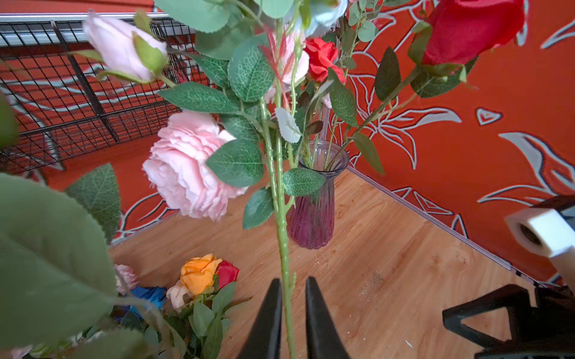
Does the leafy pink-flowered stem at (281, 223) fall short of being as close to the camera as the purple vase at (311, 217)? no
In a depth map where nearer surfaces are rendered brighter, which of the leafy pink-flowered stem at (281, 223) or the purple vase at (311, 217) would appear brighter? the leafy pink-flowered stem
